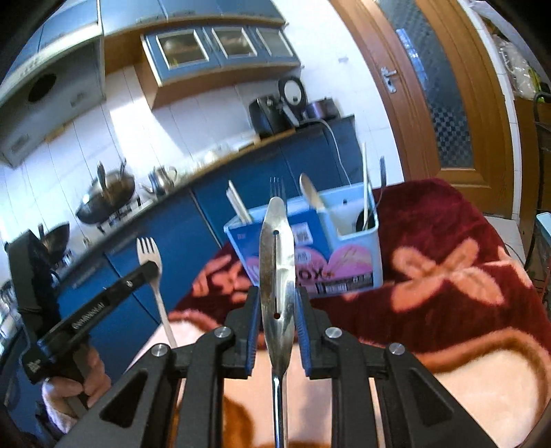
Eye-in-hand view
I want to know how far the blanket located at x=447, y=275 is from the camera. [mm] Its depth is about 184 millimetres.
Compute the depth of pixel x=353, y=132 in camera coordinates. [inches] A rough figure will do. Roughly 52 inches.
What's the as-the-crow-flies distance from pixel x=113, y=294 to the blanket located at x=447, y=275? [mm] About 338 millimetres.
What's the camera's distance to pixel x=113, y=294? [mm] That's 131 millimetres.
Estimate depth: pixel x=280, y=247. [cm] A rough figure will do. I'd say 13 centimetres.
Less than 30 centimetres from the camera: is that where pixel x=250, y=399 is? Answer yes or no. yes
